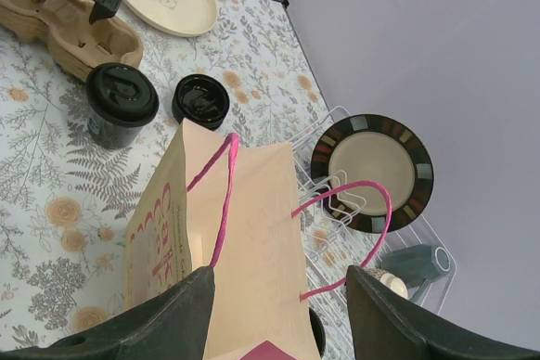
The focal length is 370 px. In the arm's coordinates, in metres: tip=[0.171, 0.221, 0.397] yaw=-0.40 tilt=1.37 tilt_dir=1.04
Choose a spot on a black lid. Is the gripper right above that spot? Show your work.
Black lid: pixel (122, 95)
Spot straight below the gripper: (109, 359)
Gap right in the picture ≈ -0.066 m (measured parallel to the ground, though from here the point appears right of the landing spot)
Gap up in the picture ≈ 0.296 m
Picture right, in the arm's axes = (cos(yaw), sin(yaw)) = (cos(-0.40), sin(-0.40)) = (0.921, -0.389)
Picture up, in the arm's axes = (-sin(yaw), cos(yaw)) = (0.389, 0.921)
Move = gap right * picture right + gap up * picture up = -0.066 * (0.921, -0.389) + 0.296 * (0.389, 0.921) = (0.054, 0.298) m
New position = tip + move = (0.171, 0.221) + (0.054, 0.298) = (0.225, 0.519) m
Length of the move = sqrt(0.054^2 + 0.298^2) = 0.303 m
Lined up (within 0.02 m)? 0.303 >= 0.02, so no
